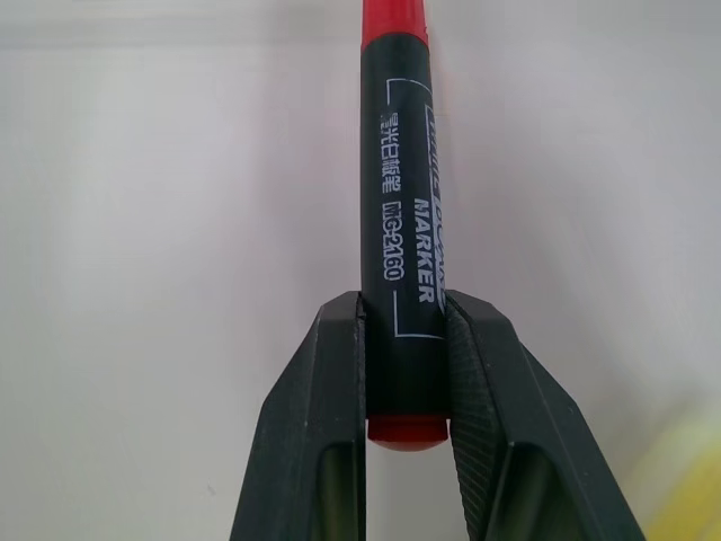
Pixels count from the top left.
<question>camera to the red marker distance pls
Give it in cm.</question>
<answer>Estimated at 9.2 centimeters.</answer>
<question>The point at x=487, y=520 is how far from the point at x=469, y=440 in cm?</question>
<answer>That's roughly 1.1 centimeters.</answer>
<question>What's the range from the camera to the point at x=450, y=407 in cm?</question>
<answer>It's roughly 8.2 centimeters from the lens.</answer>
